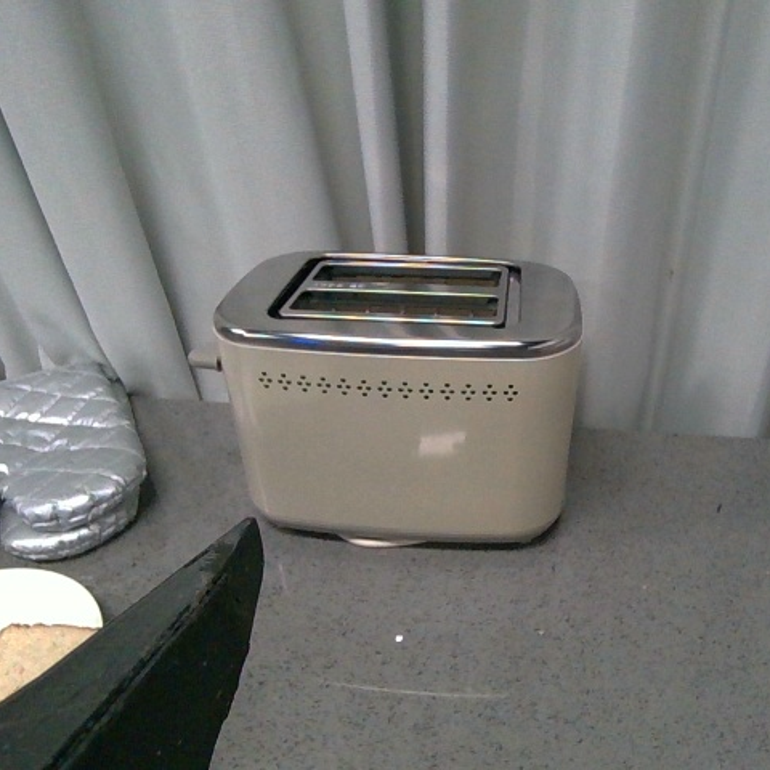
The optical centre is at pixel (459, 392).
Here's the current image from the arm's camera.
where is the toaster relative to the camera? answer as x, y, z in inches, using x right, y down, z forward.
-1.4, -0.2, 16.1
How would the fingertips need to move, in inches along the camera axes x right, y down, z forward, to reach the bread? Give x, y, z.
-11.1, 5.6, 11.7
